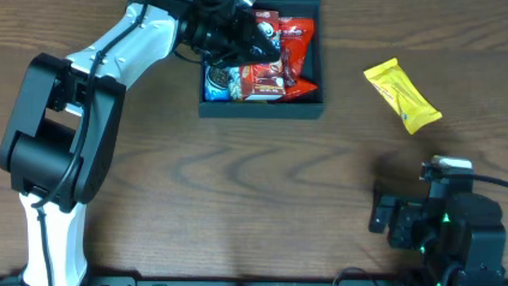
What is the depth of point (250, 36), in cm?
81.6
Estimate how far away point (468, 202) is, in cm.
60.2
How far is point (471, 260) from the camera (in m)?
0.57
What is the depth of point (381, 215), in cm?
72.5
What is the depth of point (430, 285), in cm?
68.3
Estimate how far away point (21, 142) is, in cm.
51.9
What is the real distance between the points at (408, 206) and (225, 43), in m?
0.33
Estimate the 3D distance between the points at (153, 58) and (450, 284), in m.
0.42
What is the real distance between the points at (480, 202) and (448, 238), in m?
0.05
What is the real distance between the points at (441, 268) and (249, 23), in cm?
39.5
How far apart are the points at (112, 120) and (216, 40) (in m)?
0.31
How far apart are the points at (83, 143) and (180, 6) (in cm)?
25.2
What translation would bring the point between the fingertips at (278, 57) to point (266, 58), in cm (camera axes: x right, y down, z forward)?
-2.1, 0.3, -2.1
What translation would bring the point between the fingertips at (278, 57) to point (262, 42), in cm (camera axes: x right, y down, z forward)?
-2.6, -2.1, -1.7
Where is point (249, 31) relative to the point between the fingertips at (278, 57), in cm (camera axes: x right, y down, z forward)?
-4.8, -3.5, -4.5
